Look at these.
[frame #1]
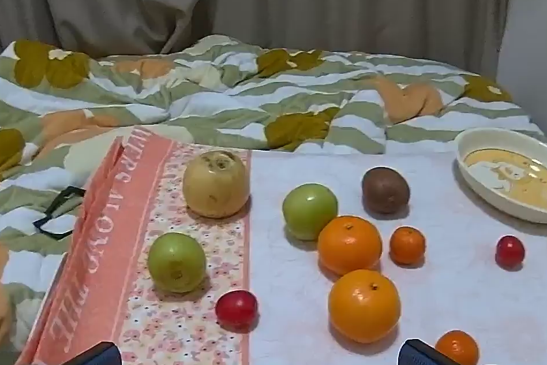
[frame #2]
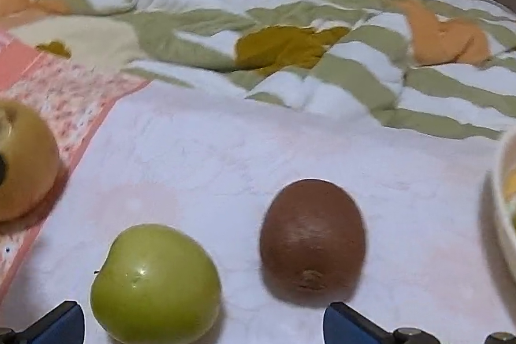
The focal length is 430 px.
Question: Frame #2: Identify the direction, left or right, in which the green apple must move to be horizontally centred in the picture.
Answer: right

